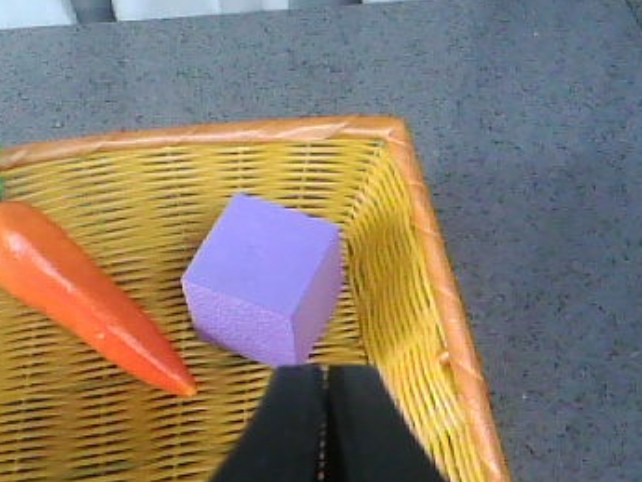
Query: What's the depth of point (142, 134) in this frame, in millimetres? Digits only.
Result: 497
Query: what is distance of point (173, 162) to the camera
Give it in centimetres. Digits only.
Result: 50
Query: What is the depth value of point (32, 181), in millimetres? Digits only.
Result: 489
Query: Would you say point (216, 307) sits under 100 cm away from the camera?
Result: yes
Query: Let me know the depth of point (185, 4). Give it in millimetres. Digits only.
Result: 653
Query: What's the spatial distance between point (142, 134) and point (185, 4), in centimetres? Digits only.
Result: 19
